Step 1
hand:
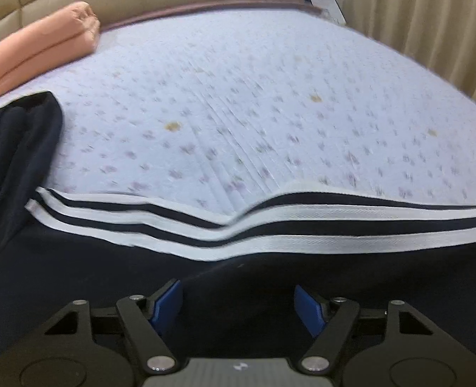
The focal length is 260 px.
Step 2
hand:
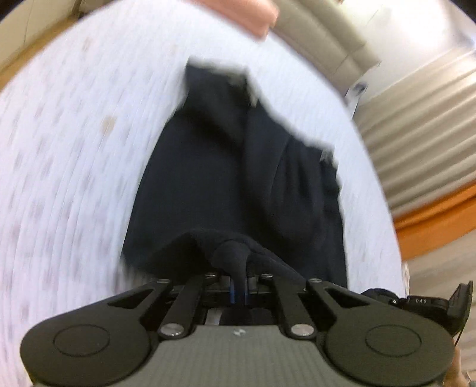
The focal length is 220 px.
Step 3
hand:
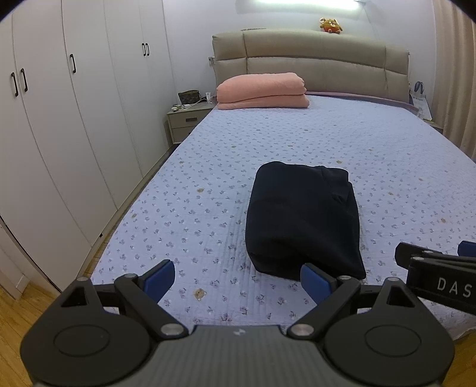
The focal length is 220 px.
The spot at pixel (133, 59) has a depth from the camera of 52.5in.
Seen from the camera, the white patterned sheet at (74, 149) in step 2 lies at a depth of 8.3in.
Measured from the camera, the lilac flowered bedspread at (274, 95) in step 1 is 15.6in away.
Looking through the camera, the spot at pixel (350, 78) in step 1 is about 18.7in away.
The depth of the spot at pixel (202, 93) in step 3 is 83.9in.
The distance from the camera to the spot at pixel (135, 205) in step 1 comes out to 8.9in.
